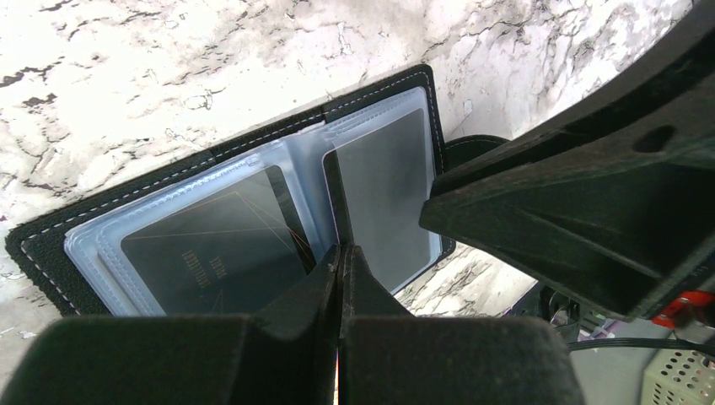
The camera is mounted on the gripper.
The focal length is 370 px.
**Suppose the black card holder seen at [35, 240] moved straight down the image without any sideways drift. Would it end up in the left half of the frame?
(A) no
(B) yes**
(B)

**Assuming x increases rightward, does the dark card seen at [219, 257] have a smaller x-coordinate than the image's centre pixel?
(A) yes
(B) no**
(A)

